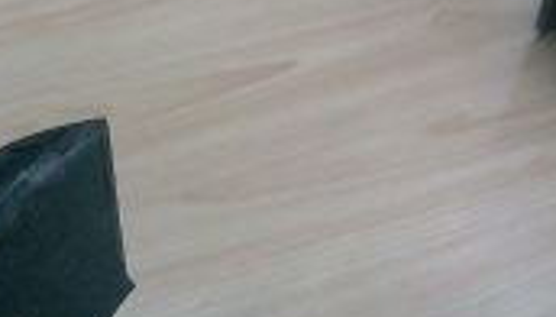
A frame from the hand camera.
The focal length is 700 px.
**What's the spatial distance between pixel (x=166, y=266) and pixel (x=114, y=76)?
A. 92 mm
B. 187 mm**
A

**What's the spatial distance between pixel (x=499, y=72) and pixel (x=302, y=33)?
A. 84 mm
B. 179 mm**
A

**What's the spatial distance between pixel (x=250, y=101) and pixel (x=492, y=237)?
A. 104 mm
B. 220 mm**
A

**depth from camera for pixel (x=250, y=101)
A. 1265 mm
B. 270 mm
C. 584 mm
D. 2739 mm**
B

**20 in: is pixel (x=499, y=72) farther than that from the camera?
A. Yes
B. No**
B

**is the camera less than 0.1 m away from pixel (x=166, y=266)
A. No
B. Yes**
A

